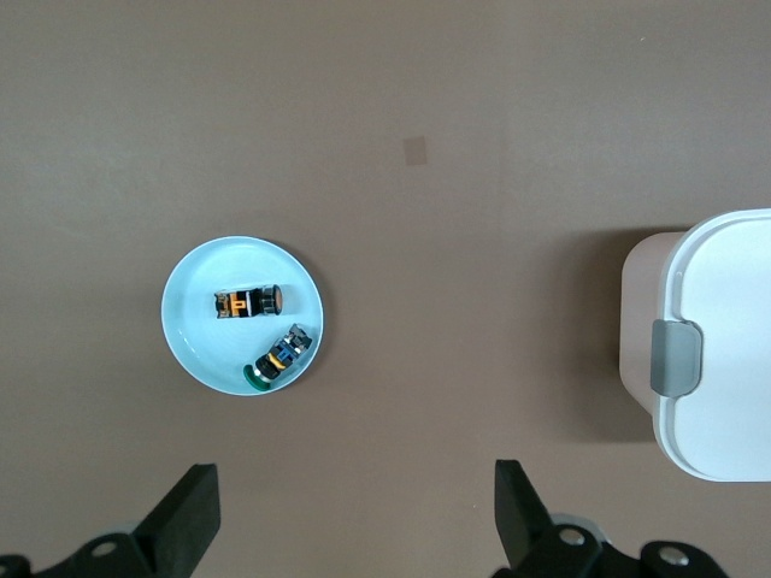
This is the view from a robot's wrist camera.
Suppose the picture were reflected as in a mirror. Where would the gripper sit relative to the orange switch, left or right?
Answer: left
Counting everything to the gripper's left as seen by the camera, is the orange switch one of the things counted?
Answer: yes
